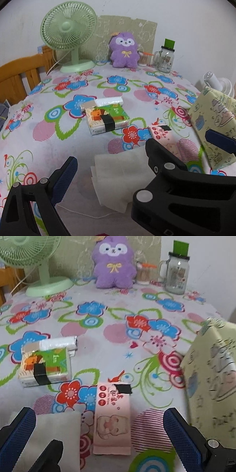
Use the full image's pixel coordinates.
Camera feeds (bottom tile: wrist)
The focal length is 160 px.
(1) Set the gripper width for the pink tissue packet near (112,420): how wide is it? Tell me briefly.
Solution: Close to 0.041 m.
(2) Camera distance of the folded white cloth near (59,436)? Answer in a sentence.
Solution: Its depth is about 0.148 m.
(3) What's the length of the vector from the pink tissue packet near (112,420) to the yellow-green patterned fabric bin near (223,373)? Answer in a sentence.
Solution: It comes to 0.124 m.
(4) Which of the two, the yellow-green patterned fabric bin near (223,373) or the pink tissue packet near (112,420), is further from the camera? Answer in a sentence.
Solution: The pink tissue packet is deeper.
